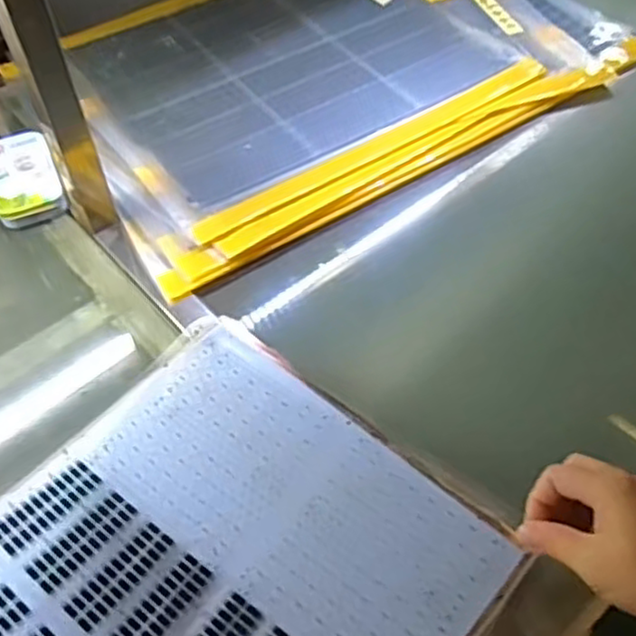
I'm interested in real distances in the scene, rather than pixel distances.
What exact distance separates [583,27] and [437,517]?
651mm

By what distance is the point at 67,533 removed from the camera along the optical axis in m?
0.452

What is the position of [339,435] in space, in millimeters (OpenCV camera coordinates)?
(15, 84, 503)

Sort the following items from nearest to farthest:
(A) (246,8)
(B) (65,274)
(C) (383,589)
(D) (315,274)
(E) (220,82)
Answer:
1. (C) (383,589)
2. (B) (65,274)
3. (E) (220,82)
4. (A) (246,8)
5. (D) (315,274)

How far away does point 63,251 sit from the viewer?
2.076ft

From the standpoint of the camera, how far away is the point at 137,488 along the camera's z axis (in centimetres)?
48.0

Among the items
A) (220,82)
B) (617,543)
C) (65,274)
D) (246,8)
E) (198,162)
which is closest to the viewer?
(617,543)

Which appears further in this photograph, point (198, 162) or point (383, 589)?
point (198, 162)

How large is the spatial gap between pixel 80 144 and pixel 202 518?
319mm

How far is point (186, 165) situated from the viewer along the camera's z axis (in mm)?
688

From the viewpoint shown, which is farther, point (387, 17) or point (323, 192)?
point (387, 17)

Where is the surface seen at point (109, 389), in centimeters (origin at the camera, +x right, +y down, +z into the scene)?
(-16.2, 5.6, 54.4)

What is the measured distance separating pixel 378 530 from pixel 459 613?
0.071 metres

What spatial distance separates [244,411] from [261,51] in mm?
476

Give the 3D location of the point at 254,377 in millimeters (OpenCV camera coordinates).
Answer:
(-48, 46, 533)

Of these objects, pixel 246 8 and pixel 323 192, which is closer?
pixel 323 192

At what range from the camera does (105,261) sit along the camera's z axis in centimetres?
62.2

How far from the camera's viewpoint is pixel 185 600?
0.441 m

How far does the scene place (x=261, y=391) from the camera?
1.726ft

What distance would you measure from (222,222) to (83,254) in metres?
0.128

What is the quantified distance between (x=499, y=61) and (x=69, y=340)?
53.9 cm

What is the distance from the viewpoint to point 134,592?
0.440 meters

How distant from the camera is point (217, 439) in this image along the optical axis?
50.7cm
